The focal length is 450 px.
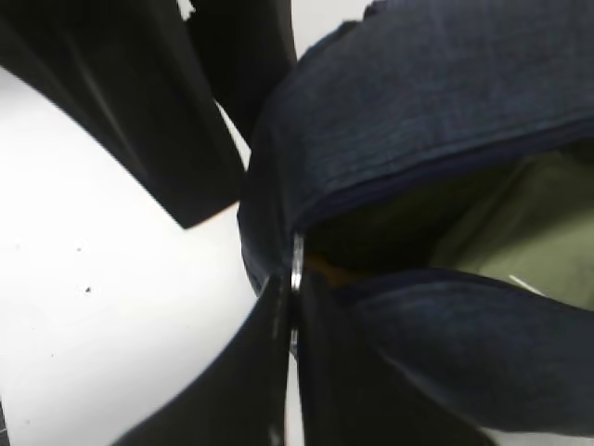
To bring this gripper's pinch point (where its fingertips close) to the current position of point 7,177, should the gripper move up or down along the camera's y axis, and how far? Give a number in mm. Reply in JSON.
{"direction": "up", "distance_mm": 49}

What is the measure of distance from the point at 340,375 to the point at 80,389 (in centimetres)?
26.3

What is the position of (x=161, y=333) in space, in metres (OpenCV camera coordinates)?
(-0.090, 0.083, 0.300)

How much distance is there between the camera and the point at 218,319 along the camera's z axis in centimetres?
30.5

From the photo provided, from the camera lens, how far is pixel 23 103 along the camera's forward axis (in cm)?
42.8

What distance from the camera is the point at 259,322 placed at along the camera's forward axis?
90 millimetres

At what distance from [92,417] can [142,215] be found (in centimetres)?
14.4

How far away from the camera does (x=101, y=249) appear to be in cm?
33.7

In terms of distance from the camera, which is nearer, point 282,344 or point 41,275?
point 282,344

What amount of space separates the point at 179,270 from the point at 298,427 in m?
0.133

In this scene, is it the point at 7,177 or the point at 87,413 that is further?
the point at 7,177

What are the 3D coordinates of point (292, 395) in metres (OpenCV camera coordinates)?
(-0.004, 0.114, 0.277)

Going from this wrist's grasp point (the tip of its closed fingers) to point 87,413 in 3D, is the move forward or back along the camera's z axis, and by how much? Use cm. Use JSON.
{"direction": "forward", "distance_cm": 15.0}

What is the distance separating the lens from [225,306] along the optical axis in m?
0.310

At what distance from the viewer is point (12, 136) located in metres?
0.404

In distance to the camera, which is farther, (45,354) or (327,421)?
(45,354)

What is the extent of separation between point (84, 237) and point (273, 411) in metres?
0.319

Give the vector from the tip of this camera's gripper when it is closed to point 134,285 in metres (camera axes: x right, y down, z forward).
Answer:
(-0.114, 0.030, 0.199)

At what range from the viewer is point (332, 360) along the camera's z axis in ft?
0.255

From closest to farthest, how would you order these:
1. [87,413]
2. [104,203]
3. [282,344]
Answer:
[282,344] → [87,413] → [104,203]

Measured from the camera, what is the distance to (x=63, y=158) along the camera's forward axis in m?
0.388

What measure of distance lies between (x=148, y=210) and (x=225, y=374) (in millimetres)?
303

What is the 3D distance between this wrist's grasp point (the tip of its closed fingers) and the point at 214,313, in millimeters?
200

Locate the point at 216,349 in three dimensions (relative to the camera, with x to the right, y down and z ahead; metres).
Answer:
(-0.053, 0.092, 0.293)

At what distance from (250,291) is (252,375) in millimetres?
247

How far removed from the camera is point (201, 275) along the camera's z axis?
32.4 cm

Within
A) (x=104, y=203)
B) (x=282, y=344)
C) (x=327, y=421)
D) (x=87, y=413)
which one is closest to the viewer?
(x=327, y=421)
